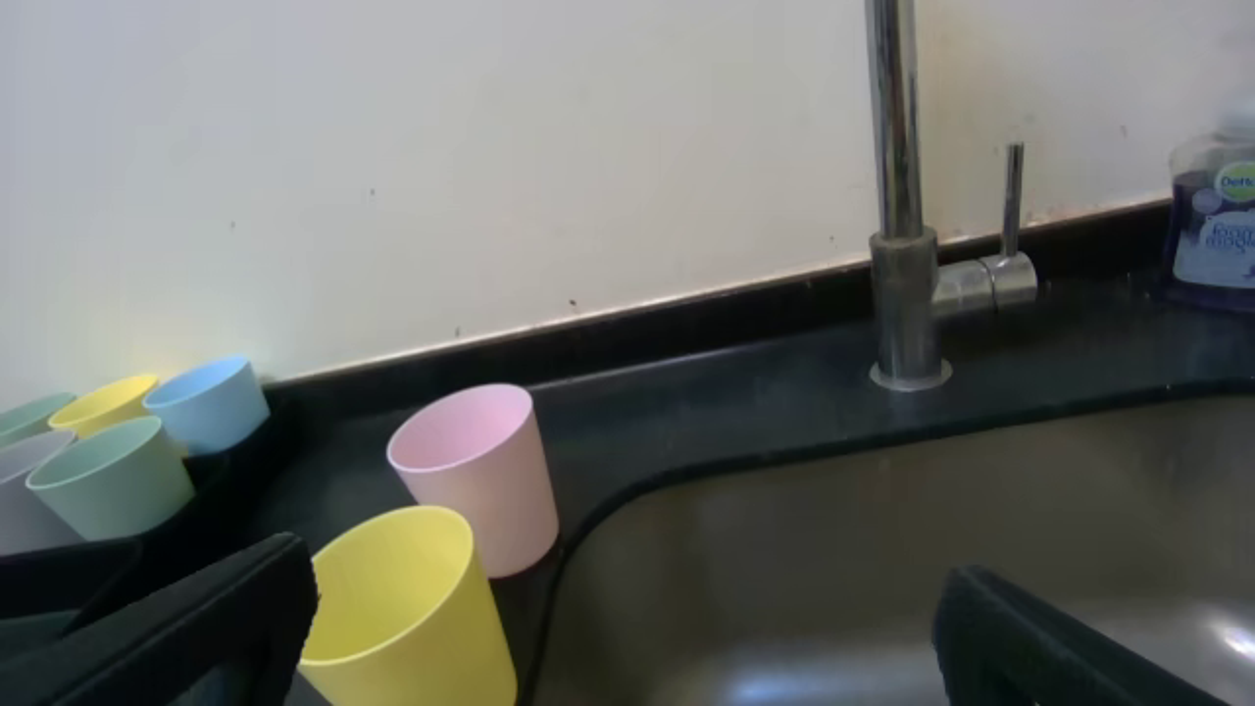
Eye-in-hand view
What is the position of the soap bottle expressed in the camera frame? Axes: x right, y down, z forward. Answer in centimeters.

(35.2, -6.7, 38.4)

Relative to the camera, what is the 3D location of the faucet? Give three values in centimeters along the axes x right, y down, z forward.

(17.3, -3.8, 36.6)

